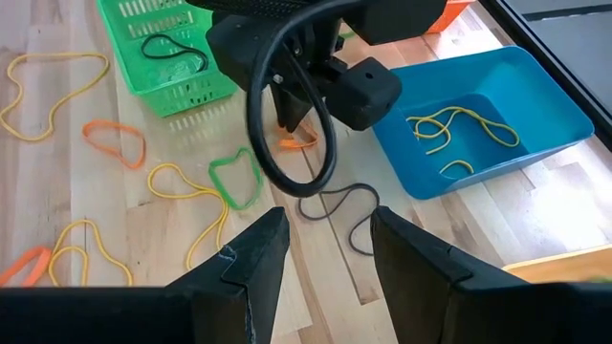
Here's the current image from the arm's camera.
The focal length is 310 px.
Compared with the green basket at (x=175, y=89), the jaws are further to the right in the image.
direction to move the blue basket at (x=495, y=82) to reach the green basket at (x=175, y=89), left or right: left
